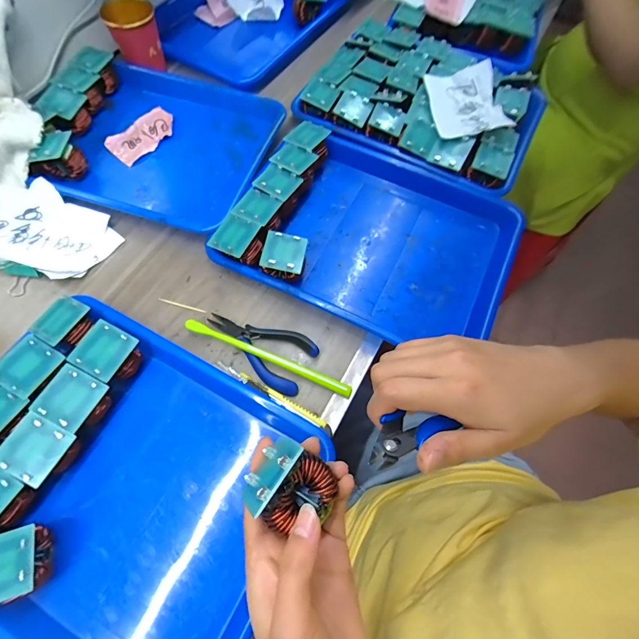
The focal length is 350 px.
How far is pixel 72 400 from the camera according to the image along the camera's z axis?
31.3cm

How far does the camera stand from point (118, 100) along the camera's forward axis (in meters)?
0.55

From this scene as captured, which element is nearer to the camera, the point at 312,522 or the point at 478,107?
the point at 312,522

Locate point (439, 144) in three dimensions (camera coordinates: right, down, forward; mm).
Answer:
(162, -236, 474)

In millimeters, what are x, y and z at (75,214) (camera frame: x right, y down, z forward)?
(-304, -131, 438)

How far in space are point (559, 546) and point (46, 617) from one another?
38.8 cm

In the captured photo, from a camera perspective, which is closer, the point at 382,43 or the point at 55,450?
the point at 55,450

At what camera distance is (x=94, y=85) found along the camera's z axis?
20.12 inches

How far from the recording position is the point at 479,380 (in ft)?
0.64

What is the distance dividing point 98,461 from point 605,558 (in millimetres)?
399

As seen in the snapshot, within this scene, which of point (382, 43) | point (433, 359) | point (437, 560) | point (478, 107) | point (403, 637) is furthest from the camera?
point (382, 43)

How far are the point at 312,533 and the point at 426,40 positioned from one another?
2.382ft

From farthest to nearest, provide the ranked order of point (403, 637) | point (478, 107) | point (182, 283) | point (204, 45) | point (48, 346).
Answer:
point (204, 45) > point (478, 107) > point (182, 283) > point (48, 346) > point (403, 637)

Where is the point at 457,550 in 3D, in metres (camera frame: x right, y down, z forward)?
(0.116, 0.196, 0.297)

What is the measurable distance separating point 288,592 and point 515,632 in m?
0.14

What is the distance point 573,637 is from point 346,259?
1.192ft

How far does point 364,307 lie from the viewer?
0.41 meters

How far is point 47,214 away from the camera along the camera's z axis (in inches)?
17.07

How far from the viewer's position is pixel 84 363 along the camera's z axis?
1.063ft

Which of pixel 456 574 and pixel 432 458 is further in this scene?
pixel 456 574

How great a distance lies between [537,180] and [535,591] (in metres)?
0.97

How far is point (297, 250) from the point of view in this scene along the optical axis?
0.39 meters

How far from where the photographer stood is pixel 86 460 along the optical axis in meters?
0.33
